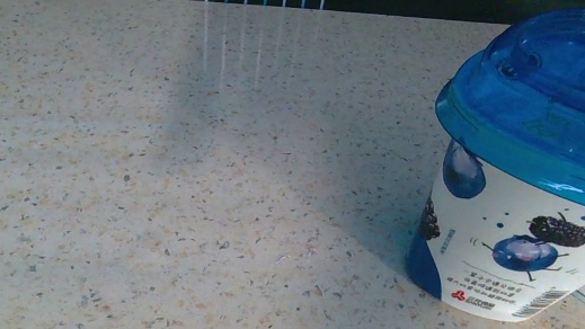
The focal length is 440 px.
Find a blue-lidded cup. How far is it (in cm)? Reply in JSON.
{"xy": [533, 176], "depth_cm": 13.1}
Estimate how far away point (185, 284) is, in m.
0.20
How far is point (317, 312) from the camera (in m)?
0.20
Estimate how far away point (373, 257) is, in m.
0.22
